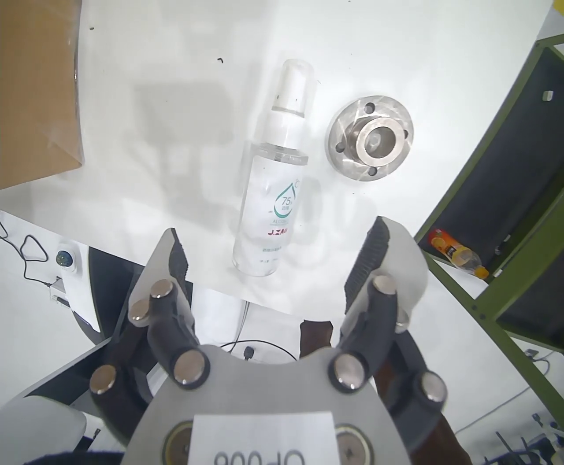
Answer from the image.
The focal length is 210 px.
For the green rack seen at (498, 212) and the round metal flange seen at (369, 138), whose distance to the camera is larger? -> green rack
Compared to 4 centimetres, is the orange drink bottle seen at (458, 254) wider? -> Yes.
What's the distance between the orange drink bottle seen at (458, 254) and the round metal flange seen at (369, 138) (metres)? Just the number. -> 0.683
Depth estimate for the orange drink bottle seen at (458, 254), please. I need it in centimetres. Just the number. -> 59.8
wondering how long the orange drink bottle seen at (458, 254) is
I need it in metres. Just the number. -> 0.201
